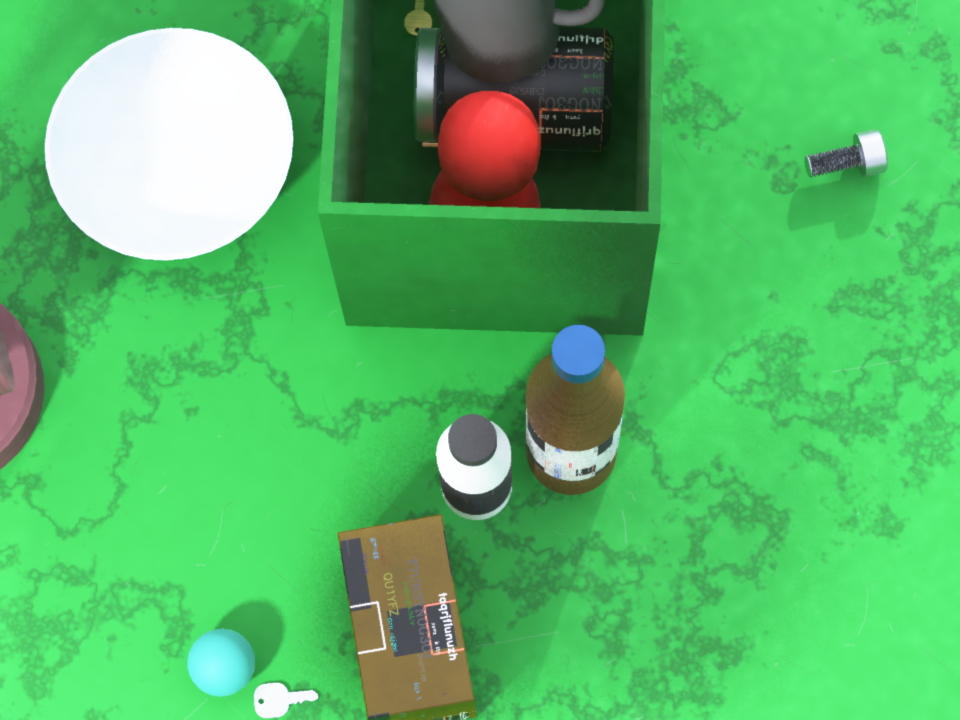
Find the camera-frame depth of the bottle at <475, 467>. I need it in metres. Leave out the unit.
1.44
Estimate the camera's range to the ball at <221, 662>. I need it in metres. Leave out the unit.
1.48
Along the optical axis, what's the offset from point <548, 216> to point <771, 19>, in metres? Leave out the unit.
0.27
